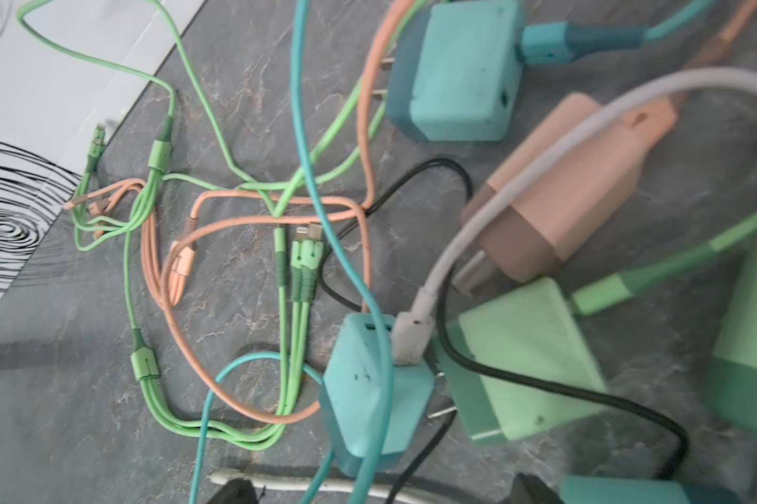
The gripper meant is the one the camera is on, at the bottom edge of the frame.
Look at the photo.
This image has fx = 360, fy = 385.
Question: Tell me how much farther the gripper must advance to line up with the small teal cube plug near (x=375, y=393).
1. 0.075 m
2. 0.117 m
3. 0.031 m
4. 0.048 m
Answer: 3. 0.031 m

